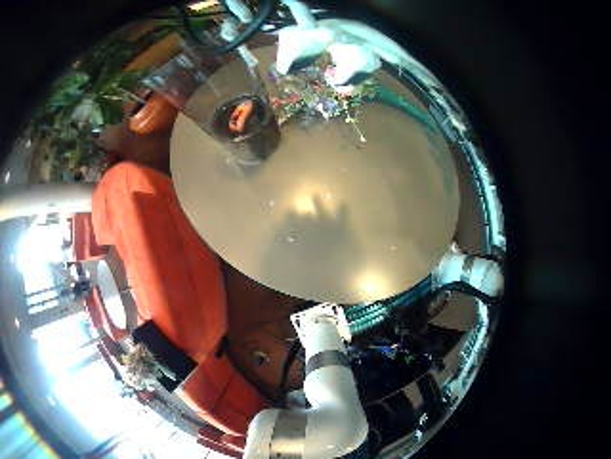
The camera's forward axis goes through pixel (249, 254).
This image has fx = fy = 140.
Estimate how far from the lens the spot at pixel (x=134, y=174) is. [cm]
86.4cm
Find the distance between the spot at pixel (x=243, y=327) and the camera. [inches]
44.1in
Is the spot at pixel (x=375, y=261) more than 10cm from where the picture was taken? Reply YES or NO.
YES
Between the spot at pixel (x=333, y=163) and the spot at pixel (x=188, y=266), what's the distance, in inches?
31.8in
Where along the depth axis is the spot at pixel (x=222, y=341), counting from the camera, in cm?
117.8cm
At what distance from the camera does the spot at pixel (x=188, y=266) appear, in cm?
79.0cm
